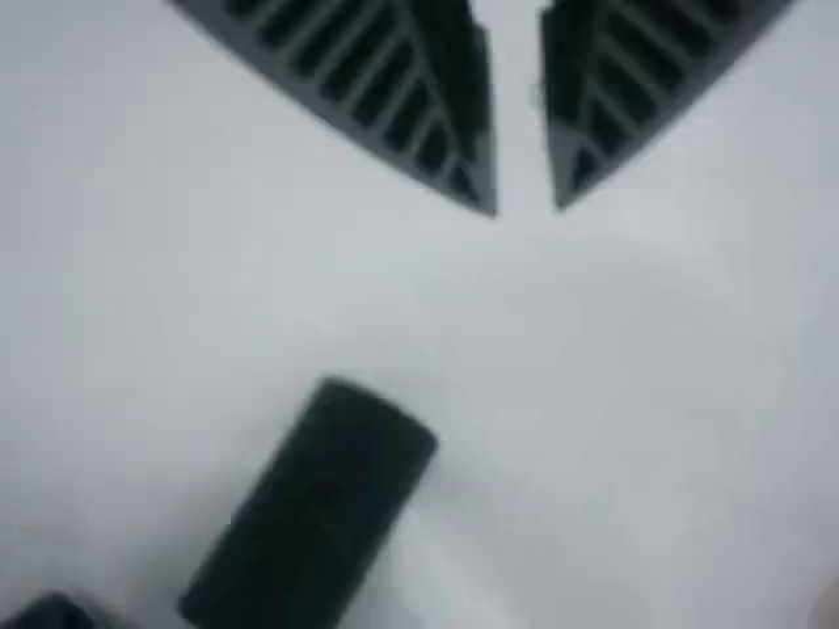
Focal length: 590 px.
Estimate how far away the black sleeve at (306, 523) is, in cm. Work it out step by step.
True size: about 4.0 cm
Edge pixels: (255, 489), (371, 566)
Apparent size = sqrt((371 - 255)^2 + (566 - 489)^2) = 139 px
Distance from the camera = focal length * true size / apparent size = 590 * 4.0 / 139 = 17.0 cm
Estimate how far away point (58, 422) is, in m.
0.22
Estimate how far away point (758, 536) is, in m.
0.18
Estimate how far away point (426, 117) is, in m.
0.08
